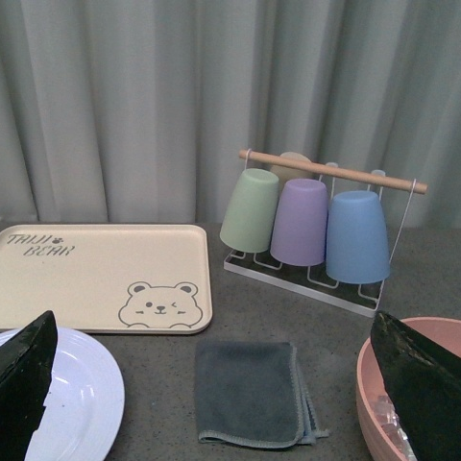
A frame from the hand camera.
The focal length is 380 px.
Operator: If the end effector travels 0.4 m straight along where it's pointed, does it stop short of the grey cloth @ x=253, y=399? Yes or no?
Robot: No
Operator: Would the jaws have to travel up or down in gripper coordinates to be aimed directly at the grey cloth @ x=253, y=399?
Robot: down
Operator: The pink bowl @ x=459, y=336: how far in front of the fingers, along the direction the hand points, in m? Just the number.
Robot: 0.203
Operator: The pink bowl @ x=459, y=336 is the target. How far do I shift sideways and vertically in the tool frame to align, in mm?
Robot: right: 276; down: 208
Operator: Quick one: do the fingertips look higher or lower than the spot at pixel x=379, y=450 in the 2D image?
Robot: Higher
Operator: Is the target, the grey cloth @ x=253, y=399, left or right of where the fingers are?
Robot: right
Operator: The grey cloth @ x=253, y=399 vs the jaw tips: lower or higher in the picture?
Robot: Lower
